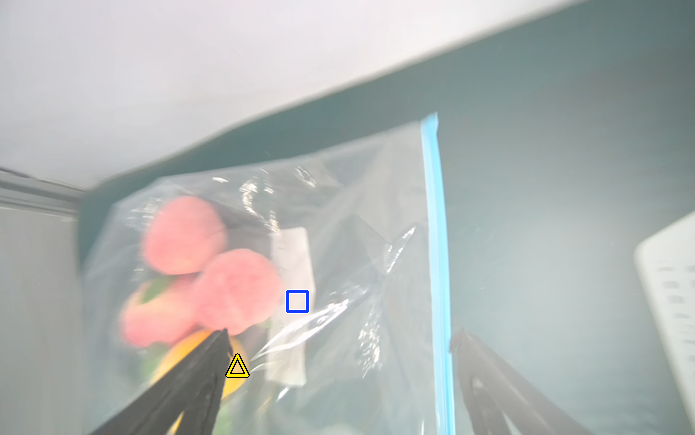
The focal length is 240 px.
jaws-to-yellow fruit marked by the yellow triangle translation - left: 10.5 cm, down: 14.6 cm, forward: 8.8 cm
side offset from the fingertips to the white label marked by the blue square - left: 4.9 cm
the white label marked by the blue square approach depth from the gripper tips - 12.2 cm
